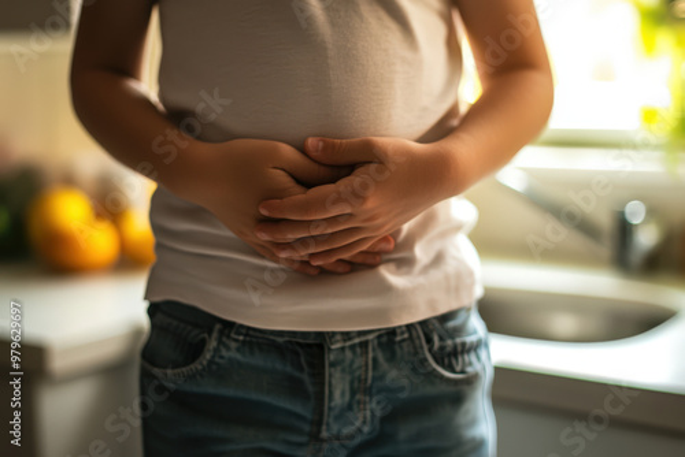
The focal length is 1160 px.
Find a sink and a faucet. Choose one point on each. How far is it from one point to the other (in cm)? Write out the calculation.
Sink: pixel (567, 315), depth ≈ 153.1 cm
Faucet: pixel (624, 233), depth ≈ 154.2 cm
Offset in the image plane ≈ 13.3 cm
Depth offset = 154.2 - 153.1 = 1.1 cm
Straight-line distance = sqrt(offset in the image plane^2 + depth offset^2) = sqrt(13.3^2 + 1.1^2) = 13.3 cm
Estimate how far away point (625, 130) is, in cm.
169.8
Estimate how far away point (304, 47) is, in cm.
91.8
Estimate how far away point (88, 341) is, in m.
1.253
